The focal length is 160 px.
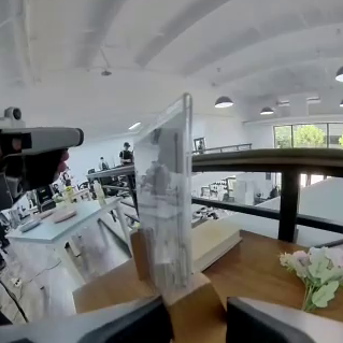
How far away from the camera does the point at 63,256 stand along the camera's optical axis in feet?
3.081

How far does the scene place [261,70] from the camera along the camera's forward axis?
4346 millimetres

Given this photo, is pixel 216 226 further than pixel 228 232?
Yes

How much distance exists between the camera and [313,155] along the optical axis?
36.2 cm

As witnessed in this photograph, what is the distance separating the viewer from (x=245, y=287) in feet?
0.922

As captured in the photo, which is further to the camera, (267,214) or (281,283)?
(267,214)

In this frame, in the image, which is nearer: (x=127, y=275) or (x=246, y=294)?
(x=246, y=294)

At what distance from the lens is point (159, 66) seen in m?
4.653

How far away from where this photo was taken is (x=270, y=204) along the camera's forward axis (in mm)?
1923

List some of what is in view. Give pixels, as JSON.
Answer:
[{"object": "upright card stand", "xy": [169, 203]}]

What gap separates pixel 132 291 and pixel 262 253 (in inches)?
15.43

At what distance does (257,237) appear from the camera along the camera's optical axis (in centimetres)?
46.6

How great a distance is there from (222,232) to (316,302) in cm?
33.4

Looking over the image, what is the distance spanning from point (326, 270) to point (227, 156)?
0.500m

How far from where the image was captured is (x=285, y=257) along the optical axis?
0.986ft

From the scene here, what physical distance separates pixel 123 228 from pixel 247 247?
1.398 m

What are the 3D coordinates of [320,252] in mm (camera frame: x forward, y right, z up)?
(226, 317, -155)

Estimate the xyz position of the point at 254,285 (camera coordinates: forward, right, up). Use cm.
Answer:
(27.9, 18.7, -25.7)
